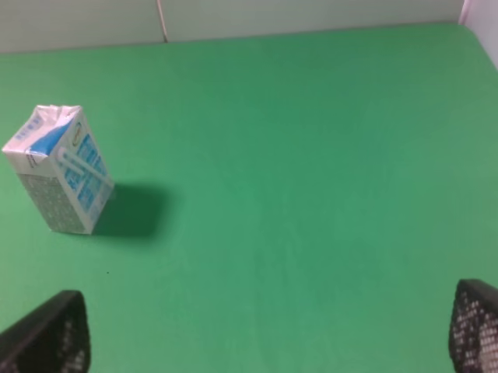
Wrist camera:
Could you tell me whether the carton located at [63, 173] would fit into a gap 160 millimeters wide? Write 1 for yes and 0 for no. 1
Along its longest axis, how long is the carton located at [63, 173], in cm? 11.3 centimeters.
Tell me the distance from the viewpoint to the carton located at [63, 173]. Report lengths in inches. 15.4 inches.
